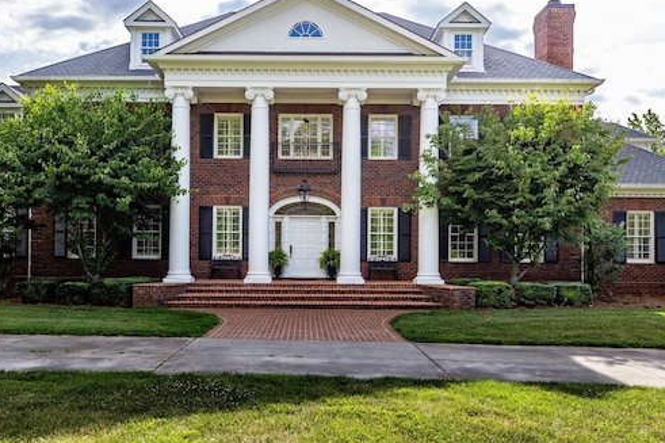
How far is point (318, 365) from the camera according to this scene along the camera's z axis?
23.8 feet

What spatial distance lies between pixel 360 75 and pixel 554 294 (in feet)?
29.5

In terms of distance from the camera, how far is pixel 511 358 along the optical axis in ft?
26.6

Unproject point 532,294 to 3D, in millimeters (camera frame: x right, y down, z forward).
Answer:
(5792, 2124, 15755)

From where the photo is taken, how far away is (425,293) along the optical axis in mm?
16419

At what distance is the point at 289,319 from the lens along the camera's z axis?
12729mm

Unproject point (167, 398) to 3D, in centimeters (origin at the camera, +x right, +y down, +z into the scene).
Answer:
(-164, 176, 521)

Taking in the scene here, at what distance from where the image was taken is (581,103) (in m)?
19.9

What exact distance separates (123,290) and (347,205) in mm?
7282

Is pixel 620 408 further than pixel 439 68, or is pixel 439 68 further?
pixel 439 68

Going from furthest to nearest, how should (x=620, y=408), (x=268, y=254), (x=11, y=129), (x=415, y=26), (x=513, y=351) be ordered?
(x=415, y=26)
(x=268, y=254)
(x=11, y=129)
(x=513, y=351)
(x=620, y=408)

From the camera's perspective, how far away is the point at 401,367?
722 cm

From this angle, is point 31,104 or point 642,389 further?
point 31,104

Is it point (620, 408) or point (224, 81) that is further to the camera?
point (224, 81)

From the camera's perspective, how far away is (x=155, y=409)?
15.9 feet

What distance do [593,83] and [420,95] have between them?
21.5 feet

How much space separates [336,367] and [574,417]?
3058 mm

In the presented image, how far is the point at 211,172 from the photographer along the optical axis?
60.9 ft

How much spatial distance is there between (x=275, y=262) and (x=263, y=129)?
448 centimetres

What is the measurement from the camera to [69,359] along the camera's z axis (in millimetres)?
7123

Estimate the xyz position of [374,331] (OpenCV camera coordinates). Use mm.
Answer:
(856, 2256, 11009)

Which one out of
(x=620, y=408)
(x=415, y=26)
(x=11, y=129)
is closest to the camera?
(x=620, y=408)

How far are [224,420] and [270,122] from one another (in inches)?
606
